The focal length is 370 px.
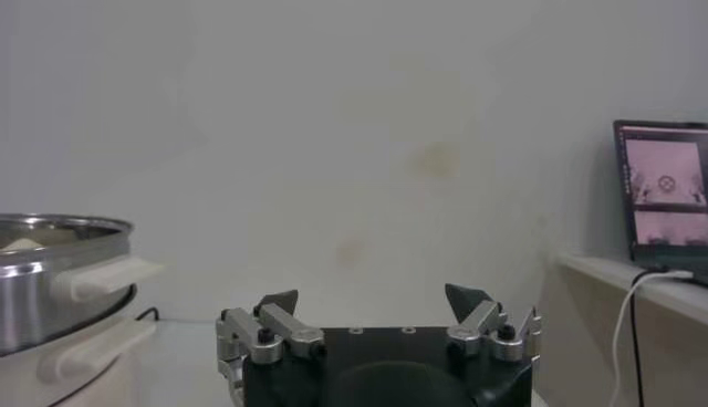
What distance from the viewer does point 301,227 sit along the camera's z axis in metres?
0.679

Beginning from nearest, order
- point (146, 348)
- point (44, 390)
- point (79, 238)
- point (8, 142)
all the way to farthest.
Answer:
point (44, 390)
point (79, 238)
point (146, 348)
point (8, 142)

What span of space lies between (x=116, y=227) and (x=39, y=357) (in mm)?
197

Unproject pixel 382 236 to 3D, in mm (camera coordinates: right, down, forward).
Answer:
(48, 48, 686)

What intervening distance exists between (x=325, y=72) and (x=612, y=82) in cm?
54.6

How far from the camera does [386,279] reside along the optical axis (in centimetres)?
69.1

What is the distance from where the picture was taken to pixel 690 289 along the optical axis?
18.38 inches

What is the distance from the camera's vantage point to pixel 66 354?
0.280 m

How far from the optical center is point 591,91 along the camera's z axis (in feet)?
2.258

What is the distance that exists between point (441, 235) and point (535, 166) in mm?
222

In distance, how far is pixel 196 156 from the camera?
26.33 inches

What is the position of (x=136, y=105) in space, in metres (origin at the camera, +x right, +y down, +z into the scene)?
(-0.404, -0.192, 0.664)

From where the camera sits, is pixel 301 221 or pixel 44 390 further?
pixel 301 221

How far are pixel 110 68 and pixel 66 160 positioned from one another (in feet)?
0.619

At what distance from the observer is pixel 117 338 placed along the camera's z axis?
316mm

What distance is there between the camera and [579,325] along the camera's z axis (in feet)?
2.342

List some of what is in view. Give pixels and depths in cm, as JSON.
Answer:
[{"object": "laptop", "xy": [663, 183], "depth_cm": 65.0}]

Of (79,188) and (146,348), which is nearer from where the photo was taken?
(146,348)
